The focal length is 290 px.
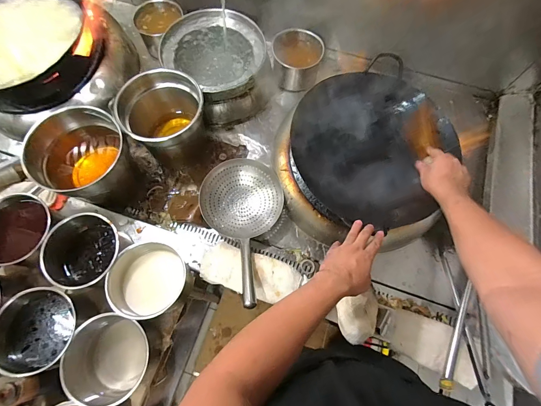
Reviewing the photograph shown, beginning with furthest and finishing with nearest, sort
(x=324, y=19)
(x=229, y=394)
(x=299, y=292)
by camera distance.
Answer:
1. (x=324, y=19)
2. (x=299, y=292)
3. (x=229, y=394)

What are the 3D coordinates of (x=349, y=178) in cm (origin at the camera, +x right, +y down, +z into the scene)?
(20.7, -6.2, 75.1)

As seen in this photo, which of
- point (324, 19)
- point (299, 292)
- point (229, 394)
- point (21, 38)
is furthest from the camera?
point (324, 19)

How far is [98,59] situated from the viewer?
0.891 meters

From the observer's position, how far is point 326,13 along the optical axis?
3.270 feet

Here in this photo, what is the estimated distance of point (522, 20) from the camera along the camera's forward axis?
748 millimetres

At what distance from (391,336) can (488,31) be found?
0.870m

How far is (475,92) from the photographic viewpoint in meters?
0.929

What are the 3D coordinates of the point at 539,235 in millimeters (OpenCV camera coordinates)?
(665, 80, 714)

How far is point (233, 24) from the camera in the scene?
900 mm

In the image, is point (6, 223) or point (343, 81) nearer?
point (343, 81)

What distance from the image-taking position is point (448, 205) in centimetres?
52.7

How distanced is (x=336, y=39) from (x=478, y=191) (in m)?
0.700

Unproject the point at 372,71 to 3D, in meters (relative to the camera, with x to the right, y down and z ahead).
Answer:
(0.267, -0.344, 0.759)

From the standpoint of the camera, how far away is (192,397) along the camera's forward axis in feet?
1.044

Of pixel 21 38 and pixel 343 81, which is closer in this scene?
pixel 343 81

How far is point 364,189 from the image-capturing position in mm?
739

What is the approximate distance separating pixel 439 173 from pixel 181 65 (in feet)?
2.521

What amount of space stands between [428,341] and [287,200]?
0.485 meters

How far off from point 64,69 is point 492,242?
1.109 m

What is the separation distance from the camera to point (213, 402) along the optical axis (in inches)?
12.32

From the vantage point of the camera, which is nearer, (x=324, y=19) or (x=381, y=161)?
(x=381, y=161)

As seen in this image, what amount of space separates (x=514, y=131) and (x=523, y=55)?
0.693 ft
